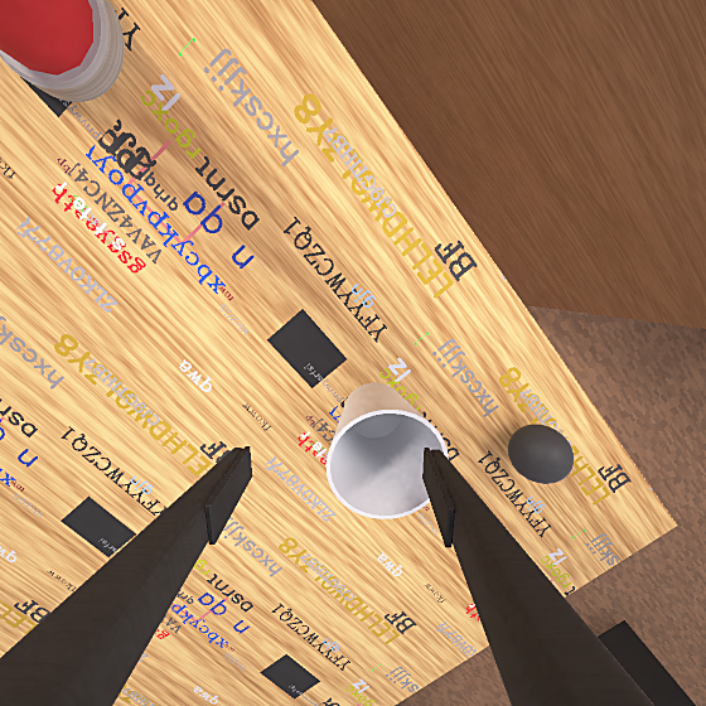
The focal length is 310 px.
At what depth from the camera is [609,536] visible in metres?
0.37

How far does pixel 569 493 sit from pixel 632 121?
1.669ft

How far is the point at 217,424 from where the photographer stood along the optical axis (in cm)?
32.0

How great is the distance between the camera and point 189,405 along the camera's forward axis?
31.4 cm

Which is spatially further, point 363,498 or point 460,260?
point 460,260

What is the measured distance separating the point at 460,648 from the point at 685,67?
749mm

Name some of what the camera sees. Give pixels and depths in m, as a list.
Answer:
- ball [541, 454]: 0.284 m
- cup [381, 454]: 0.300 m

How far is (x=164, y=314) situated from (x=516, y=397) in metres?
0.36

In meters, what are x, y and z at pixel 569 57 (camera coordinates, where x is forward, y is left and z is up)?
(0.437, -0.308, 0.421)

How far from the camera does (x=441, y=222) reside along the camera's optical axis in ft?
0.93

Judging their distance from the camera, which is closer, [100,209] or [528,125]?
[100,209]

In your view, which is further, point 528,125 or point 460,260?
point 528,125

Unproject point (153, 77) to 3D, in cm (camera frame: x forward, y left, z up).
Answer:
(25.0, 16.2, 22.4)

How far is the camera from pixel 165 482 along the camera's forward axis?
33.3 cm

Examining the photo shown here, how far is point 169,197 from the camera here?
0.27 meters

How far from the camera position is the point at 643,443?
4.468 feet

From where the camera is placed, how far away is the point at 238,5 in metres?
0.24

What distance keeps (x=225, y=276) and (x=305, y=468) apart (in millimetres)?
214
